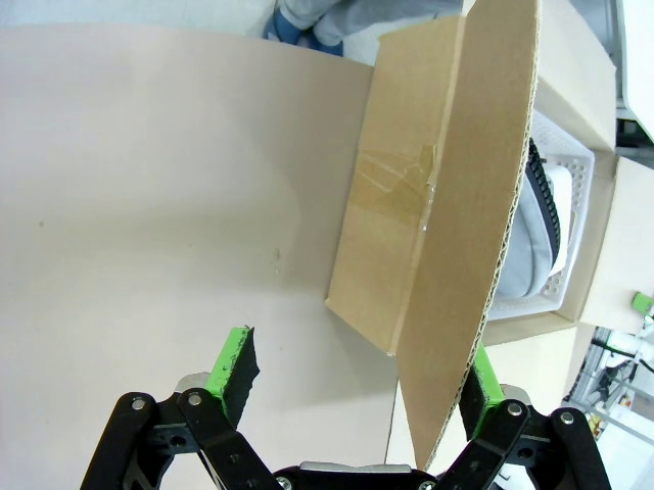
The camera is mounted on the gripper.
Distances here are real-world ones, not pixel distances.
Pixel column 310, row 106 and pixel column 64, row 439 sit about 37 cm from each other.
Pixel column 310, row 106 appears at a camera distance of 28 cm.
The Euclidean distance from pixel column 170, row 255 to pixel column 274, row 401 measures 18 cm.
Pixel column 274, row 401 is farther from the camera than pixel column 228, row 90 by 9 cm.
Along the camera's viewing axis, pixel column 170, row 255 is 26 cm out.
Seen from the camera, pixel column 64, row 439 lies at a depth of 25 cm.
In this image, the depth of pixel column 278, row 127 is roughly 28 cm.
